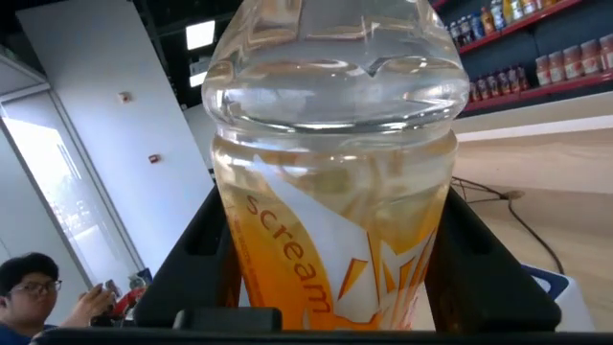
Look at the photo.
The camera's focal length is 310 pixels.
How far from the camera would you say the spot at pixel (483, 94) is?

From the lens, the spot at pixel (483, 94) is about 2.303 m away.

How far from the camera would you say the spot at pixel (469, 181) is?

From the lens, the spot at pixel (469, 181) is about 0.882 m away.

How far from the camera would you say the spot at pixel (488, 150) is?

From the lens, the spot at pixel (488, 150) is about 0.789 m away.

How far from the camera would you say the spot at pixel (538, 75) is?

From the lens, the spot at pixel (538, 75) is about 2.008 m away.

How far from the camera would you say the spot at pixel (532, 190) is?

From the lens, the spot at pixel (532, 190) is about 0.712 m away.

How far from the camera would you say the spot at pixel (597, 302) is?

From the lens, the spot at pixel (597, 302) is about 0.384 m away.

